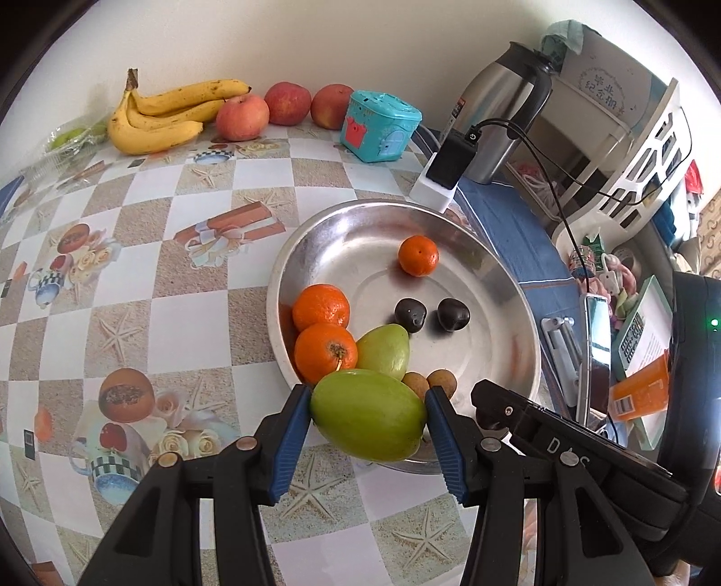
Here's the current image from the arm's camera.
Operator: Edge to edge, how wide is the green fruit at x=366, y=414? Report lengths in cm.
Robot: approximately 4.6cm
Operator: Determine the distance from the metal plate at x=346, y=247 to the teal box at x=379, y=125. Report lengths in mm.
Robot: approximately 176mm
